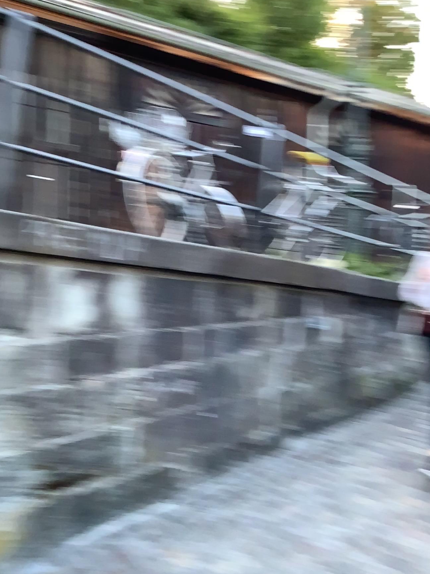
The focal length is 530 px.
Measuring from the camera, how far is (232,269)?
3423 mm

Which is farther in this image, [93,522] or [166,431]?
[166,431]

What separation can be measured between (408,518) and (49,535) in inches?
73.8

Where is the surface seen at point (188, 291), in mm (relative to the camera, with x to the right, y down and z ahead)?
(-163, 30, 3214)

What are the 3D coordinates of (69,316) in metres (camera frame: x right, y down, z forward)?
(-0.73, 0.15, 2.64)

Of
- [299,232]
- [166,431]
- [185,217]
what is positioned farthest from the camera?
[299,232]

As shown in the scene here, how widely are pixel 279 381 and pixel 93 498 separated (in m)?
1.62

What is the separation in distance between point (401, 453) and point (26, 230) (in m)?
2.89

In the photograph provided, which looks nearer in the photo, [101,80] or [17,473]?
[17,473]

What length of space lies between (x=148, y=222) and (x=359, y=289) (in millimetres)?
1852

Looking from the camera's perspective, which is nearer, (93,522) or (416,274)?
(93,522)

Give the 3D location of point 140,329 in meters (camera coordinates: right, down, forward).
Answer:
(-0.41, 0.24, 2.96)

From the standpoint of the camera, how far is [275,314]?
12.5 feet

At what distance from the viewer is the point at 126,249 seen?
2795mm

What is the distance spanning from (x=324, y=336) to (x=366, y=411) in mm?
796

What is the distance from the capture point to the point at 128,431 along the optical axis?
2.93m

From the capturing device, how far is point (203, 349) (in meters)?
3.32

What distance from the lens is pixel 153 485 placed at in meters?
3.08

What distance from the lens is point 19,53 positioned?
2.51 m

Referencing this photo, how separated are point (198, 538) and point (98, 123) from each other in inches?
88.0

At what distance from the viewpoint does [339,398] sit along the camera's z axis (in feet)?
14.6

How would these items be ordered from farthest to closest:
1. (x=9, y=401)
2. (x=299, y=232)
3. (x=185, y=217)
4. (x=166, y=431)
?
1. (x=299, y=232)
2. (x=185, y=217)
3. (x=166, y=431)
4. (x=9, y=401)

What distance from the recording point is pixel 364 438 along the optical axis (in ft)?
13.1
